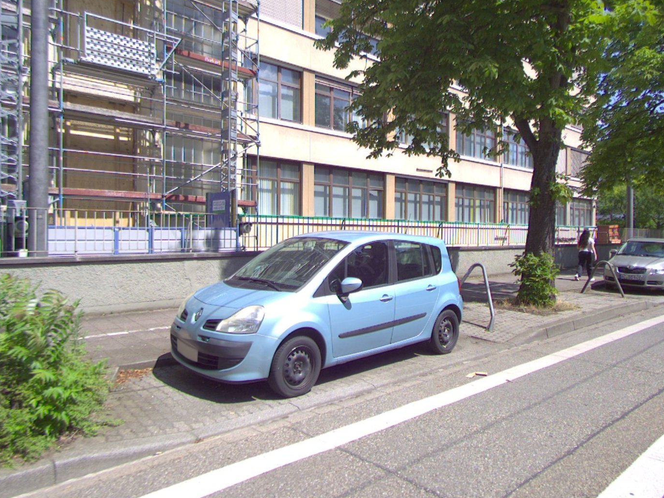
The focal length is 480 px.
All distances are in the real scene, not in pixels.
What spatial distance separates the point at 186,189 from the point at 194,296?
10381 millimetres

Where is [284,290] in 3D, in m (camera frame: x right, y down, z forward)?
(-0.48, 0.40, 4.91)

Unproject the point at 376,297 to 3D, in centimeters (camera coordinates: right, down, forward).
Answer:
(49, 51, 539)

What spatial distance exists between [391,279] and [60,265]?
521 cm

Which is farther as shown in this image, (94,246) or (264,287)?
(94,246)

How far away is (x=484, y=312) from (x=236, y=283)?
542 cm

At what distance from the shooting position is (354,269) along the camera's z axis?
6.40m

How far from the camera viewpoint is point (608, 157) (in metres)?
19.4

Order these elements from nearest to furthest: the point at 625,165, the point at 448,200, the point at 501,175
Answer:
1. the point at 625,165
2. the point at 448,200
3. the point at 501,175

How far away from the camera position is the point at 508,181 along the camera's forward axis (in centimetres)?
3463

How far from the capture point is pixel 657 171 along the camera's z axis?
22115 millimetres

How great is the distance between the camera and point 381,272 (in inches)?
242

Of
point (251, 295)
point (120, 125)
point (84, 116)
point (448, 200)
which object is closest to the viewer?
point (251, 295)

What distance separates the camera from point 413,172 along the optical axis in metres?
27.5

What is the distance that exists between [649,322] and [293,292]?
732 cm

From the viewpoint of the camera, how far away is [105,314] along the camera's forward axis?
25.5 feet

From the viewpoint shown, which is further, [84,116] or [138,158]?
[138,158]

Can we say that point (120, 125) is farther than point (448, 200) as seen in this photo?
No

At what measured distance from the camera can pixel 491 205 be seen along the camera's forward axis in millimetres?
34294

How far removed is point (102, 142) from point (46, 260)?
23.7 feet

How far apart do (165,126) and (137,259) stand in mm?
5948

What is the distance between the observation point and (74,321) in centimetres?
726

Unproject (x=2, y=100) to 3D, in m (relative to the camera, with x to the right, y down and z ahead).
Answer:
(-6.33, -2.73, 8.92)
